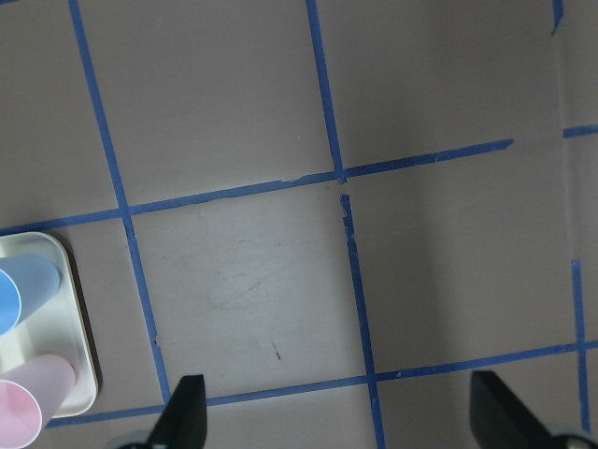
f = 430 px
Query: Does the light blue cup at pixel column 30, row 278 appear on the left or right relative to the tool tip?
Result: Left.
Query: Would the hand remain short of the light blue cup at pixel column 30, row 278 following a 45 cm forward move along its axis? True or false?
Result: false
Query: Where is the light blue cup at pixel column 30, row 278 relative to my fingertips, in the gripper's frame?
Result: 28.5 cm to the left, 2.5 cm down, 26.7 cm forward.
